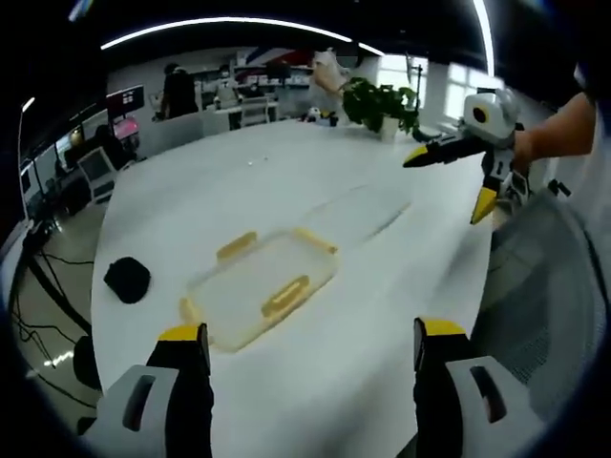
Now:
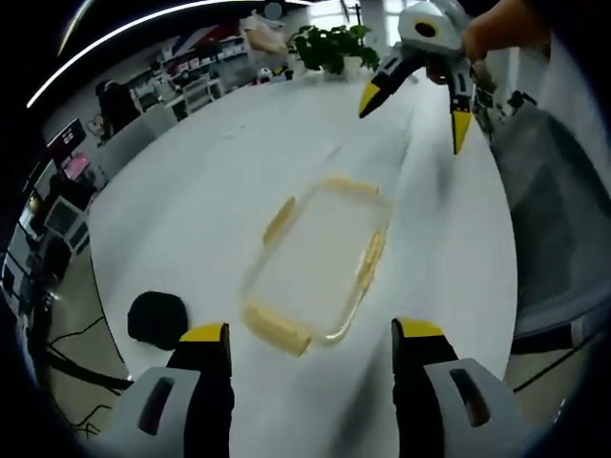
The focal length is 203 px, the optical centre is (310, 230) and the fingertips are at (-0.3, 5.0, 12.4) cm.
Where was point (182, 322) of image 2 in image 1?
[144, 288]
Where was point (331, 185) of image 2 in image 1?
[297, 234]
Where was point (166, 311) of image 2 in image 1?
[135, 276]
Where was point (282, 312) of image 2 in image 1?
[206, 313]
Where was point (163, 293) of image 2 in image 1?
[139, 263]
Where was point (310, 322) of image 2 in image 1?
[221, 329]
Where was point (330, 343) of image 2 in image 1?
[227, 351]
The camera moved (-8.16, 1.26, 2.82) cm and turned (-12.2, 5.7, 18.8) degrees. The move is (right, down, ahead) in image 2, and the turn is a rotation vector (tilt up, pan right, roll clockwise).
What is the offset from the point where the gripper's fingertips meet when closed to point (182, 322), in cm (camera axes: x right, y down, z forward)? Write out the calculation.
In image 1: (144, 288)
Lens distortion: too large to triangulate
Depth ≈ 16.4 cm
Right of the camera ≈ -13.3 cm
Down from the camera ≈ 9.5 cm
Offset = (right, down, depth) − fingertips = (-13.3, 9.5, 16.4) − (-0.3, 5.0, 12.4) = (-13.0, 4.5, 4.0) cm
Would closing now pinch that exact spot? no
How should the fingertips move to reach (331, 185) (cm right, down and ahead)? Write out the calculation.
In image 1: (297, 234)
Lens distortion: small
With the camera's turn undone = (297, 234) rotated by (12.2, -5.7, -18.8) degrees = (271, 198)
Shift in x = 271 − 331 = -60 px
Pixels from centre = 271 − 310 = -39 px
Depth = (focal length × move right − pixels from centre × move ahead) ÷ shift = (203 × (-8.16) − (-39) × 2.82) ÷ (-60) = (-1656.48 − (-109.98)) ÷ (-60) = -1546.5 ÷ (-60) = 25.8 cm
Right of the camera = (x − centre x) × depth ÷ focal length = (331 − 310) × 25.8 ÷ 203 = 2.7 cm
Down from the camera = (y − centre y) × depth ÷ focal length = (185 − 230) × 25.8 ÷ 203 = -5.7 cm
Offset = (right, down, depth) − fingertips = (2.7, -5.7, 25.8) − (-0.3, 5.0, 12.4) = (3.0, -10.7, 13.4) cm
Would closing now pinch that exact spot? no
